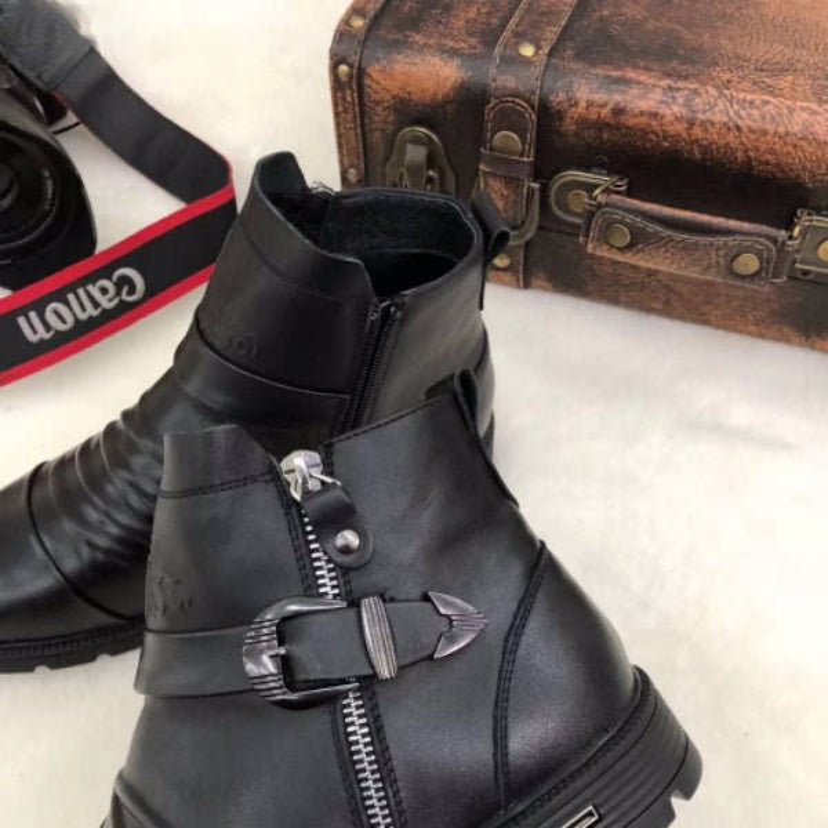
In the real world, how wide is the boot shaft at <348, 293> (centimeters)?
I'd estimate 12.2cm.
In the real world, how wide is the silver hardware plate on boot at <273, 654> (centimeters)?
I'd estimate 4.2cm.
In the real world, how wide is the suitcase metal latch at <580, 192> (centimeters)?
I'd estimate 3.0cm.
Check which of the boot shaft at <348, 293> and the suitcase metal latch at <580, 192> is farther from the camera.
The suitcase metal latch lies farther out.
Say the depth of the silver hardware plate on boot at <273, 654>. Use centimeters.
Depth: 62.7cm.
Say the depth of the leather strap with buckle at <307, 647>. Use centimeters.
Estimated at 62.6cm.
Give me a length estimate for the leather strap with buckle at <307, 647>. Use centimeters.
Probably 13.7cm.
